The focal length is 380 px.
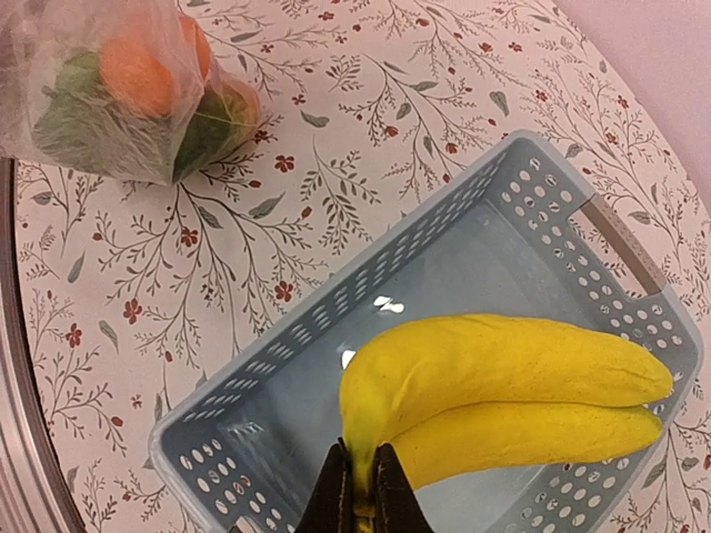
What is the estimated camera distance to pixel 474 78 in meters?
0.332

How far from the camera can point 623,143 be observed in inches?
12.74

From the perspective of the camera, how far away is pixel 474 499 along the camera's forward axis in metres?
0.226

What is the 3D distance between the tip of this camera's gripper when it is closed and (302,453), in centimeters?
16.3

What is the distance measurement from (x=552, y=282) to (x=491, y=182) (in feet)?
0.310

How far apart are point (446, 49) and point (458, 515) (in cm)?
42.0

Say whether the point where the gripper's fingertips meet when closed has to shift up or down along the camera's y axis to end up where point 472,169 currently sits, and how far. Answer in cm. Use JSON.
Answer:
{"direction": "up", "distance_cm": 10.6}

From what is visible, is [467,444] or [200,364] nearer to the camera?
[467,444]

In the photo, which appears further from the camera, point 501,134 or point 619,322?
point 501,134

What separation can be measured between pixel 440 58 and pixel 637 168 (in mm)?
238

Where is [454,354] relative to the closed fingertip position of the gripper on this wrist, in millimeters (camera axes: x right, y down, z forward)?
(32, -22, 30)

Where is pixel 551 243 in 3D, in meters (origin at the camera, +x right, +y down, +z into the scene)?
(0.146, -0.015, 0.259)

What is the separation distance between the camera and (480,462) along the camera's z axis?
0.127 m

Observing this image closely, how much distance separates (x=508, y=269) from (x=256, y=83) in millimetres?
276

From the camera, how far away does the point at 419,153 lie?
0.992 feet

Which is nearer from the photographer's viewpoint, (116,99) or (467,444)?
(467,444)

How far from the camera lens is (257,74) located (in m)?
0.322

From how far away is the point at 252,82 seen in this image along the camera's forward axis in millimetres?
319

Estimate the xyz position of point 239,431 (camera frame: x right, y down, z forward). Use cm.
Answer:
(-8.1, 11.4, 23.4)

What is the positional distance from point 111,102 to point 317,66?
207 millimetres

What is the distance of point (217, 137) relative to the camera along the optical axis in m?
0.242

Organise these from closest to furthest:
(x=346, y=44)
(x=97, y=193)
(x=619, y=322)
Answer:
1. (x=619, y=322)
2. (x=97, y=193)
3. (x=346, y=44)

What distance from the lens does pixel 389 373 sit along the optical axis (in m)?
0.111

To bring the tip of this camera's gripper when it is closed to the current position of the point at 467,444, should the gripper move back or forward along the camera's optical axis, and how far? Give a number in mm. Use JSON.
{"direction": "forward", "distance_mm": 31}

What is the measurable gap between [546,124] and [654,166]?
147 millimetres

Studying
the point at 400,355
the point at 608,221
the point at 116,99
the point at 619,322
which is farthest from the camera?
the point at 619,322

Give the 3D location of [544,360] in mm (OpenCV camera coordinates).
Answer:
(73, 37, 132)
